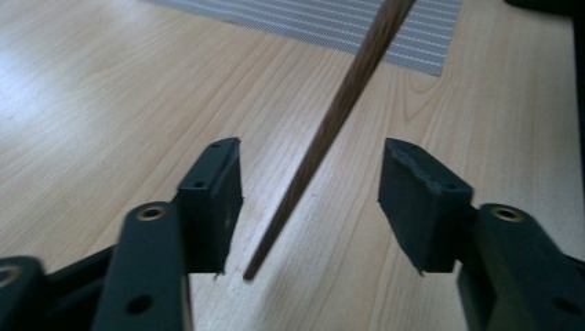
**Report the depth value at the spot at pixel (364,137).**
0.191 m

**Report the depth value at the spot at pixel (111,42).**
0.256 m

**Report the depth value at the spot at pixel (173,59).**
0.240 m

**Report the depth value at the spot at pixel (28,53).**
0.251 m

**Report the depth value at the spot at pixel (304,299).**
0.140 m

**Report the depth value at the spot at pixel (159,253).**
0.062 m

